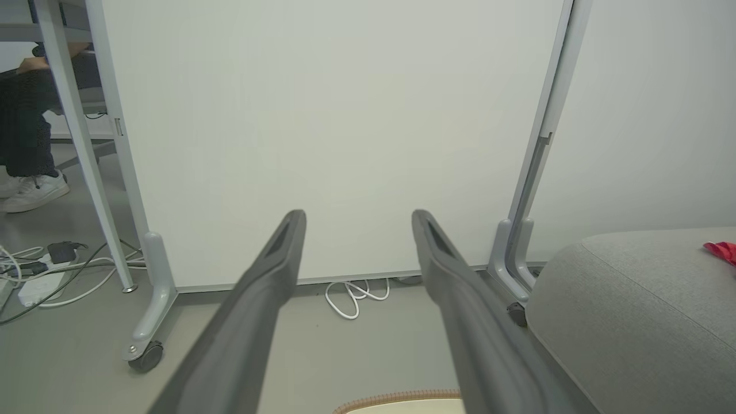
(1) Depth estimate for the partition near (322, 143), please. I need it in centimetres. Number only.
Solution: 65.8
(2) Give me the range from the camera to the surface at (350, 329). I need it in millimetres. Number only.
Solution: 736
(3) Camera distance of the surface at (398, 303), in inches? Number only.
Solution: 32.7
